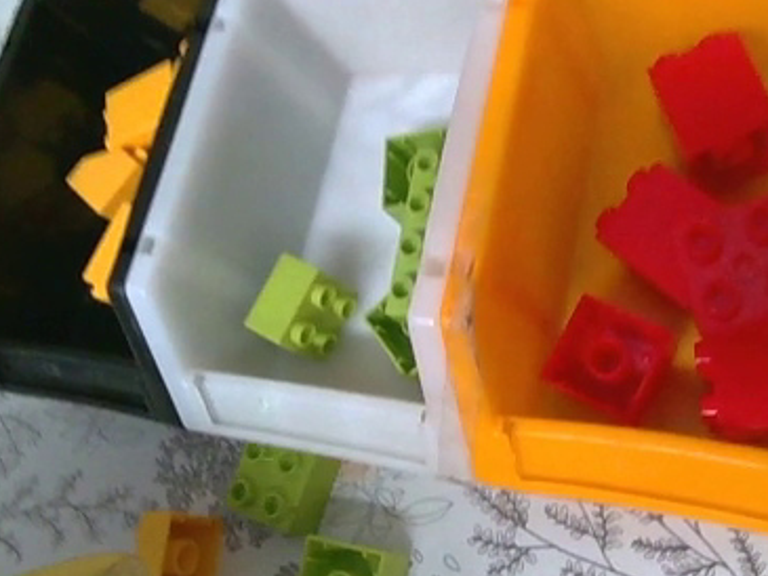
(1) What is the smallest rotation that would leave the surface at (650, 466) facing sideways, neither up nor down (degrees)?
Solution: 47
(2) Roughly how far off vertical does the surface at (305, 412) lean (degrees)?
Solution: 52
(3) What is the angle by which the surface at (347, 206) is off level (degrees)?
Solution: 1
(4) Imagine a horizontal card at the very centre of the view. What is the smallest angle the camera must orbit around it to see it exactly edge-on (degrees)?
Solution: 56
